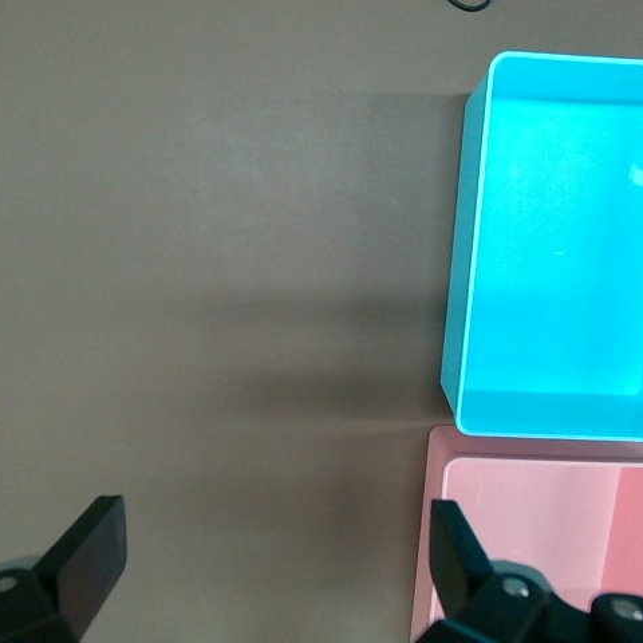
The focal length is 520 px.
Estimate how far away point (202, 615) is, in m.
0.61
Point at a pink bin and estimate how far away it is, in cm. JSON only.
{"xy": [598, 515], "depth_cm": 58.7}
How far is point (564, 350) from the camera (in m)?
0.55
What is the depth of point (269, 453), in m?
0.57
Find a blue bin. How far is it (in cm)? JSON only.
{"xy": [595, 300], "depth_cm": 54.1}
